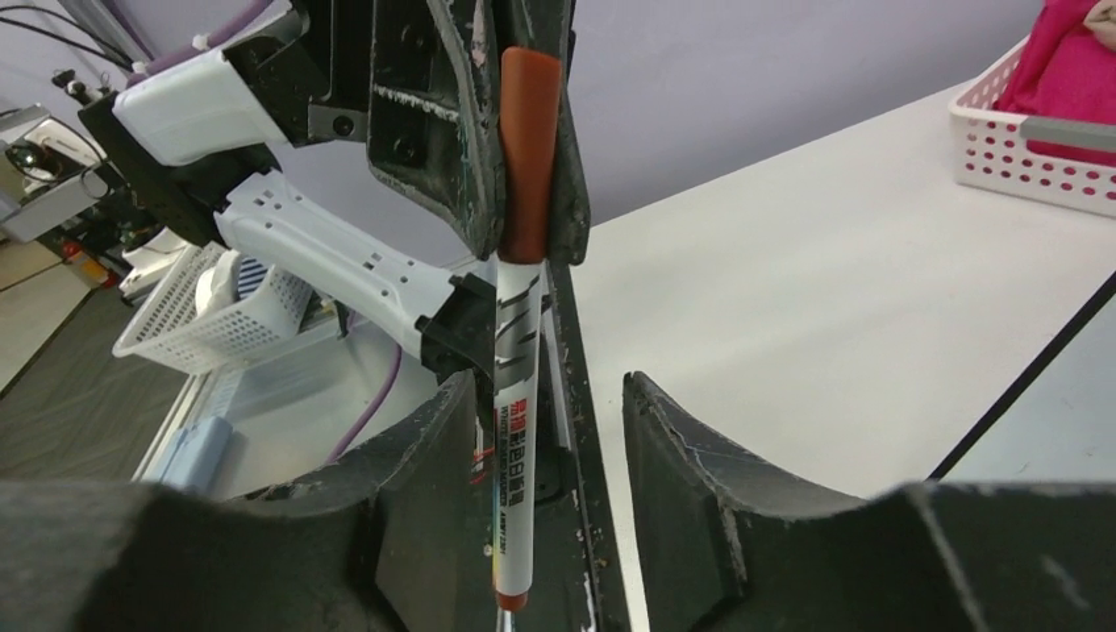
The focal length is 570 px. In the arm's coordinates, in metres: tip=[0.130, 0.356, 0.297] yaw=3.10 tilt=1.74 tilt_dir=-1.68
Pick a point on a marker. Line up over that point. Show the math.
Marker: at (528, 69)
Where the gripper would land: (549, 381)
Offset right in the picture ≈ 0.023 m (measured parallel to the ground, though from here the point appears left of the landing spot)
Offset up in the picture ≈ 0.015 m
Picture right, in the arm's axes = (cos(yaw), sin(yaw)) = (cos(3.10), sin(3.10)) = (-0.999, 0.042)
Picture up, in the arm's axes = (-sin(yaw), cos(yaw)) = (-0.042, -0.999)
Move = offset right × picture right + offset up × picture up = 0.023 × (-0.999, 0.042) + 0.015 × (-0.042, -0.999) = (-0.024, -0.014) m
Goal = tip + move = (0.130, 0.356) + (-0.024, -0.014) = (0.106, 0.342) m
Distance to move = √((-0.024)² + (-0.014)²) = 0.028 m
Already lined up (within 0.02 m)? 0.028 ≥ 0.02, so no
